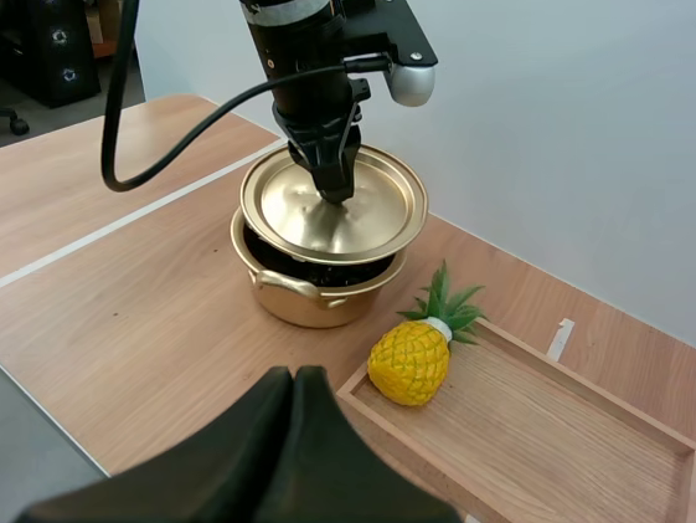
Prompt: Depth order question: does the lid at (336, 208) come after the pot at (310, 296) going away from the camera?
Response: Yes

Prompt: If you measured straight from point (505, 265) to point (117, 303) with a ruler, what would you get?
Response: 41.8 centimeters

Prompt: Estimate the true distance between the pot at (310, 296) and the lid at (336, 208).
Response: 9.6 centimeters

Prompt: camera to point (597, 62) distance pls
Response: 42.7 centimeters

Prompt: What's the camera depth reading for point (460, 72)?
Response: 50.5 centimeters

